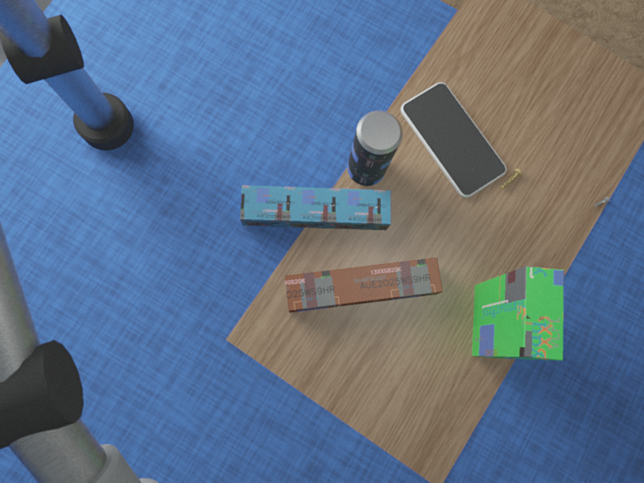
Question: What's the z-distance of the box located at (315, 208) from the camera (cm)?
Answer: 71.8 cm

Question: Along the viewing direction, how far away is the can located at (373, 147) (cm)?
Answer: 63.6 cm

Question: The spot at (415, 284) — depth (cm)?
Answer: 70.7 cm

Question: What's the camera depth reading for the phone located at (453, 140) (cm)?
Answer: 77.6 cm

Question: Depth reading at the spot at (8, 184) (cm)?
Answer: 74.6 cm

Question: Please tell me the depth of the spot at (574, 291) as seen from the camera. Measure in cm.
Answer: 75.2 cm

